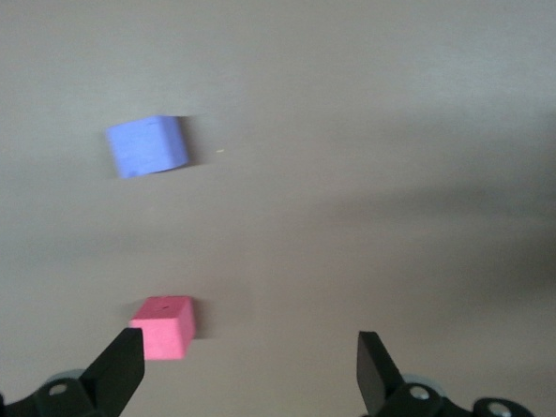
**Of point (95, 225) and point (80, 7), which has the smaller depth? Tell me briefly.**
The nearer one is point (80, 7).

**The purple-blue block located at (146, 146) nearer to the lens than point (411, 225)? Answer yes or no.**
Yes

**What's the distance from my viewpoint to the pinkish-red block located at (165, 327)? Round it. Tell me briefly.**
Close to 18 in.

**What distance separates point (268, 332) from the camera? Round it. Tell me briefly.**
The depth is 20 in.

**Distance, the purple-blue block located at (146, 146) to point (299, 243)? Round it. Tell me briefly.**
~9 in

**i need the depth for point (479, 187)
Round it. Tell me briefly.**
18 in, roughly.

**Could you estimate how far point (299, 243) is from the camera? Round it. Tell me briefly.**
The camera is 19 in from point (299, 243).

